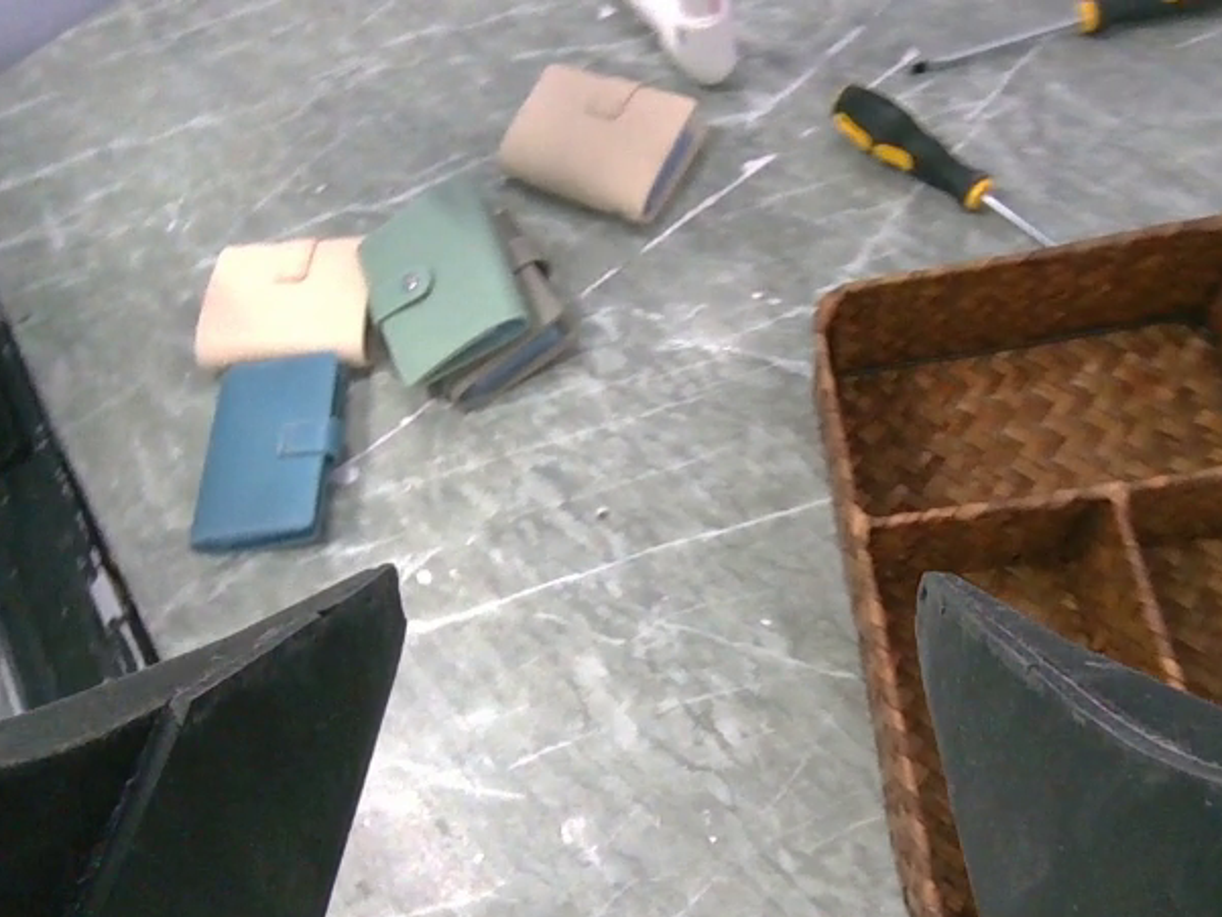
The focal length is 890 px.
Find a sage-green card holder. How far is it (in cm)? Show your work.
Pixel: (446, 306)
Edges: (371, 314), (505, 250)
Size in the image = √((505 − 371)² + (314 − 250)²) = 148 px
Physical size ≈ 8.0 cm
Depth = focal length × physical size / size in the image = 890 × 8.0 / 148 = 48.1 cm
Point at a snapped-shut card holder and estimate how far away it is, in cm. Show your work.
Pixel: (602, 141)
Edges: (582, 203), (623, 79)
Size in the image = √((623 − 582)² + (203 − 79)²) = 131 px
Physical size ≈ 8.0 cm
Depth = focal length × physical size / size in the image = 890 × 8.0 / 131 = 54.4 cm
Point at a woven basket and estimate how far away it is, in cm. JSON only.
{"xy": [1098, 436], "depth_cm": 41.1}
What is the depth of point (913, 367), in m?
0.441
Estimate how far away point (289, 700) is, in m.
0.108
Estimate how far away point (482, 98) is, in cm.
57.5
